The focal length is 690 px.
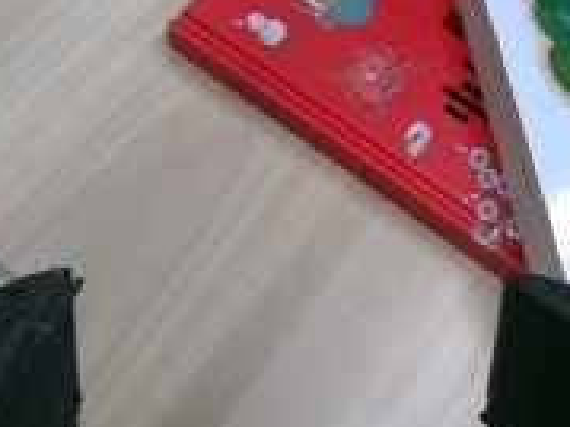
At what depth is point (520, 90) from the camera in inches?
8.60

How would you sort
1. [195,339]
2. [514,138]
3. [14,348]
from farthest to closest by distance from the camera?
[514,138], [195,339], [14,348]

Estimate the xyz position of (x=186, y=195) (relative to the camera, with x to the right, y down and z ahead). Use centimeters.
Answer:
(-3.1, -0.5, 21.2)

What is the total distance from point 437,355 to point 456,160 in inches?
2.39

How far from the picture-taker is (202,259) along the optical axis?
8.08 inches

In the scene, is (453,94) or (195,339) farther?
(453,94)

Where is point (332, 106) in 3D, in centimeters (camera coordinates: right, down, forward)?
(1.4, -3.3, 22.1)

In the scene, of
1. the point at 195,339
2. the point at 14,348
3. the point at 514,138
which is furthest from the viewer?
the point at 514,138

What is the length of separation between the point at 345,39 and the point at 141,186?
82 millimetres

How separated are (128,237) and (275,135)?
0.058m

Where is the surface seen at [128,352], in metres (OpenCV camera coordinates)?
(-0.044, 0.039, 0.191)

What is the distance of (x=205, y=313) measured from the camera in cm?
19.9

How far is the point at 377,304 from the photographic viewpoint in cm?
21.1

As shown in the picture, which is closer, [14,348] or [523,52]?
[14,348]

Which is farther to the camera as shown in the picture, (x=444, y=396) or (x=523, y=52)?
(x=523, y=52)

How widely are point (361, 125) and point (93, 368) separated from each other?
0.358 feet

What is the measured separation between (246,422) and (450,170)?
0.326ft

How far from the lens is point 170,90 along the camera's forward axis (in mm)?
225

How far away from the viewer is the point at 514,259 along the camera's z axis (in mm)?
214

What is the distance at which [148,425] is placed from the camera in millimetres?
184

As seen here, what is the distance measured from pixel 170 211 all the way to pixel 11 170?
0.050 m

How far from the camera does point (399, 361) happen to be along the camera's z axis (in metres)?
0.205

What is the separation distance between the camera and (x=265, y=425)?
190 millimetres
